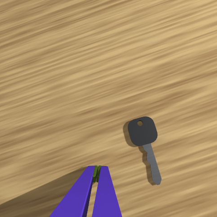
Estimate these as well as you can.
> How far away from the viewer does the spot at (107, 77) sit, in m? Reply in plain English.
The camera sees the spot at (107, 77) at a depth of 0.146 m.
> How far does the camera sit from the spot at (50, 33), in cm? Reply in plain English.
From where the picture was taken, the spot at (50, 33) is about 16.2 cm away.
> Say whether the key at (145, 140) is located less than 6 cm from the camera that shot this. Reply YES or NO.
NO
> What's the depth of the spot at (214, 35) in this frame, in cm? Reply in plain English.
Measured from the camera, the spot at (214, 35) is 14.3 cm away.
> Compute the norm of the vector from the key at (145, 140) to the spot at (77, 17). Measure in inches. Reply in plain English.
Going straight from the key at (145, 140) to the spot at (77, 17) covers 4.8 in.
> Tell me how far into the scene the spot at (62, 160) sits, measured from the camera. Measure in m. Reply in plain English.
The spot at (62, 160) has a depth from the camera of 0.135 m.
